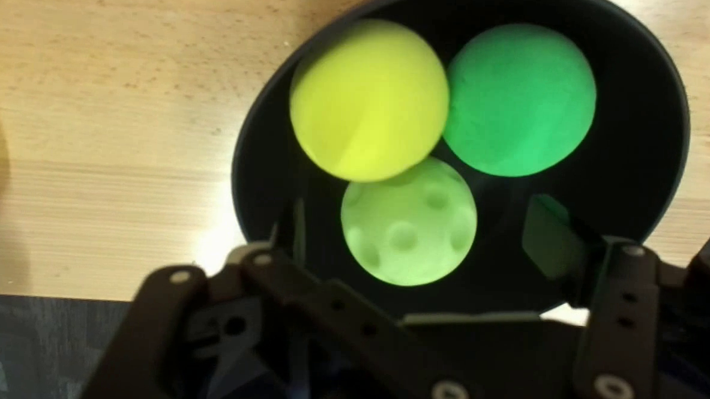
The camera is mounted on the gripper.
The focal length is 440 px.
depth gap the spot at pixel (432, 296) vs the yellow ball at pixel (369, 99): 3.4 inches
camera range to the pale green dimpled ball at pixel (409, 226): 8.0 inches
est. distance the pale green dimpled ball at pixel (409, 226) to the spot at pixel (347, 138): 2.0 inches
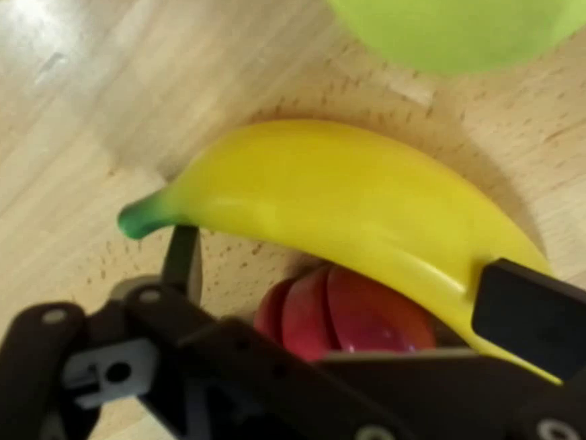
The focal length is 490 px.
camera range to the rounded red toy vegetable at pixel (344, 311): 5.7 inches
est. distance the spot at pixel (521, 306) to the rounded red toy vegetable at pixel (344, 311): 1.8 inches
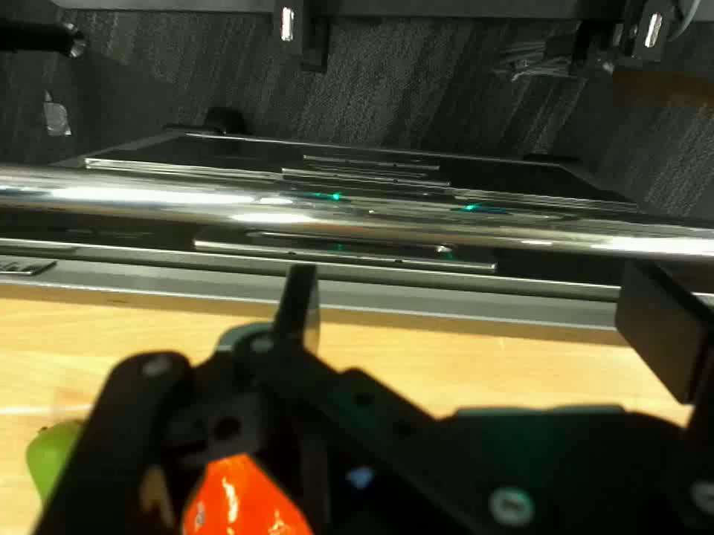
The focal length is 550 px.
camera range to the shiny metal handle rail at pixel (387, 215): 12.2 inches
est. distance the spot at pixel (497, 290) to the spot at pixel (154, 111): 41.3 inches
